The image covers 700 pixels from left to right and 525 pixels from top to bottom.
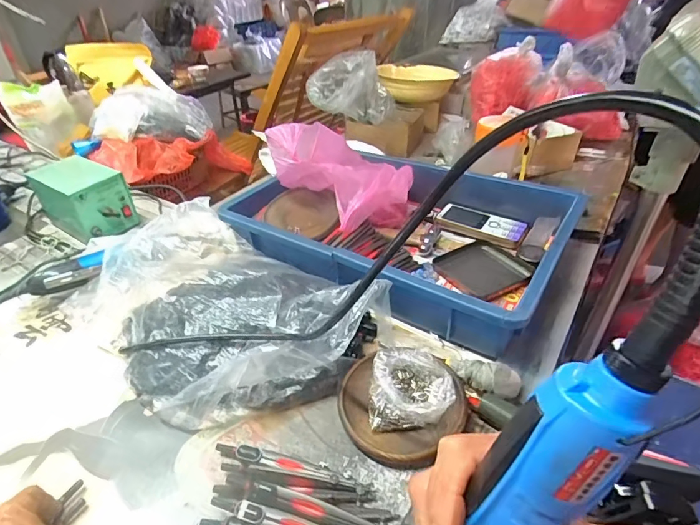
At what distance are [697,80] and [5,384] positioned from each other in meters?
0.878

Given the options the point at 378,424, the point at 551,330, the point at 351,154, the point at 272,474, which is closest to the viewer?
the point at 272,474

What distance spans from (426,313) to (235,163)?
2.658 ft

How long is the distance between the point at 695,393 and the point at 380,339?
102.0 centimetres

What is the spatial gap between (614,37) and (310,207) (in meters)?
0.958

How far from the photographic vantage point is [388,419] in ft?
1.280

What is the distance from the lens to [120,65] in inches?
40.74

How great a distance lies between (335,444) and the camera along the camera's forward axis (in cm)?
38.7

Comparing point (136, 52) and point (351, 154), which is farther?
point (136, 52)

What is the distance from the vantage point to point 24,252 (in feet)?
2.154

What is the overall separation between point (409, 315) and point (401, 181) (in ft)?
0.635

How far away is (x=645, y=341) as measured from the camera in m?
0.143

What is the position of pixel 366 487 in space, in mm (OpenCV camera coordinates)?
(13, 188, 356)

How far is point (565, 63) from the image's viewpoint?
2.593 feet

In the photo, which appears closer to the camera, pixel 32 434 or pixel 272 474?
pixel 272 474

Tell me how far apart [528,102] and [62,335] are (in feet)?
3.002

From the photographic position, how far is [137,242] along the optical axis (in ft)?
1.861

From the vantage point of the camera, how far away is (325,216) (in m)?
0.597

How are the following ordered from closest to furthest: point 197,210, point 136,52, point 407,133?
point 197,210 < point 407,133 < point 136,52

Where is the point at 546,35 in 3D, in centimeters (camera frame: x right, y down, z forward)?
(58.0, -67.2, 129.7)

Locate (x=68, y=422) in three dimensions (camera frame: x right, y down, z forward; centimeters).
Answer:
(-28.4, 16.1, 40.8)

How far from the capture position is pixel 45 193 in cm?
64.8
